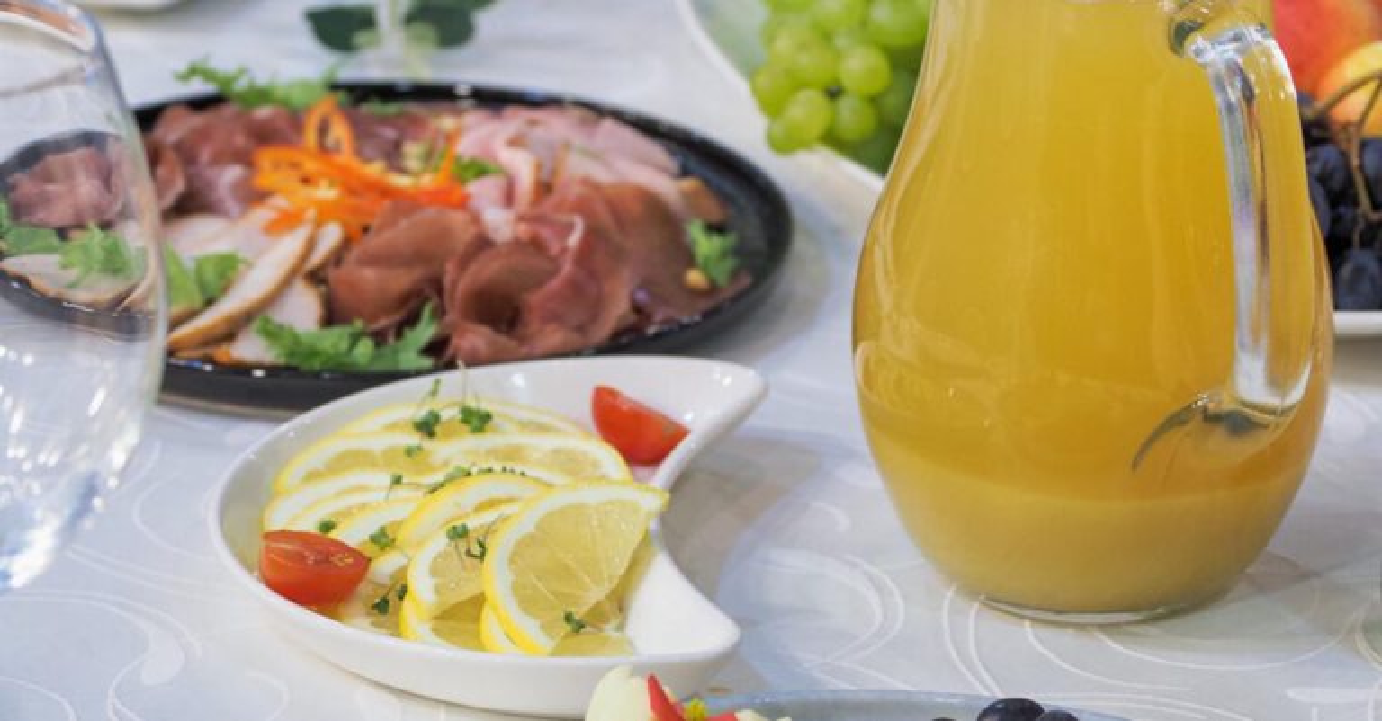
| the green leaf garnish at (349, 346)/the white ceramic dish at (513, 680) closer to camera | the white ceramic dish |
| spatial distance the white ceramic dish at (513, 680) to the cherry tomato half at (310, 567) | 3.1 in |
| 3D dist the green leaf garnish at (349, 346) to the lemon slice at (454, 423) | 4.4 in |
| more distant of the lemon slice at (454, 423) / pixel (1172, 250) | the lemon slice at (454, 423) |
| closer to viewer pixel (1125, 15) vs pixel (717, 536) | pixel (1125, 15) |
